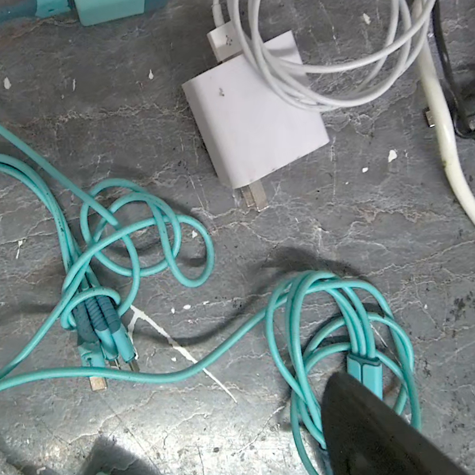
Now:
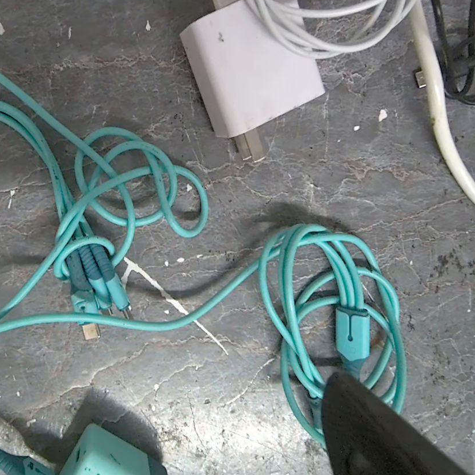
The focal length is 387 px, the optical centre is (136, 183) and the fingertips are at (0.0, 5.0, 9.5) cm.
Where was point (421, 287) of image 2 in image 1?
[437, 332]
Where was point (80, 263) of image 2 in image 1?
[87, 314]
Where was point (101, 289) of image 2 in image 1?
[107, 340]
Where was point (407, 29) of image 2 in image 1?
[415, 69]
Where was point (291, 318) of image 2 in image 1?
[299, 369]
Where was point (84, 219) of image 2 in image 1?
[90, 269]
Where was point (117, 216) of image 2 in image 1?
[122, 267]
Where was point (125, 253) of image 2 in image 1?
[131, 302]
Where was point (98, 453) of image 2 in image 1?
out of view
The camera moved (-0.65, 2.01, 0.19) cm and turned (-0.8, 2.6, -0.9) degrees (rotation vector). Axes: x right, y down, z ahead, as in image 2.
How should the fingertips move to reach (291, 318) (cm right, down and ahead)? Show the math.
In image 1: (299, 369)
Lens distortion: small
With the camera's turn undone = (299, 369) rotated by (0.8, -2.6, 0.9) degrees = (275, 362)
Shift in y = 362 - 318 = 44 px
Pixels from centre = 362 - 183 = 179 px
Depth = (focal length * move down - pixels from centre * move ahead) / shift = (387 * 2.01 - 179 * 0.19) / 44 = (777.87 - 34.01) / 44 = 743.86 / 44 = 16.9 cm
Right of the camera ≈ 6.8 cm
Down from the camera ≈ 5.5 cm
Offset = (right, down, depth) - fingertips = (6.8, 5.5, 16.9) - (0.0, 5.0, 9.5) = (6.8, 0.5, 7.4) cm
Would the fingertips close on that exact spot? no
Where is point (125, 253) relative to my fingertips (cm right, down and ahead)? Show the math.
In image 1: (131, 302)
Lens distortion: small
With the camera's turn undone = (131, 302) rotated by (0.8, -2.6, 0.9) degrees = (112, 296)
Shift in y = 296 - 253 = 43 px
Pixels from centre = 296 - 183 = 113 px
Depth = (focal length * move down - pixels from centre * move ahead) / shift = (387 * 2.01 - 113 * 0.19) / 43 = (777.87 - 21.47) / 43 = 756.4 / 43 = 17.6 cm
Right of the camera ≈ -0.5 cm
Down from the camera ≈ 3.0 cm
Offset = (right, down, depth) - fingertips = (-0.5, 3.0, 17.6) - (0.0, 5.0, 9.5) = (-0.5, -2.0, 8.1) cm
Would the fingertips close on that exact spot? no
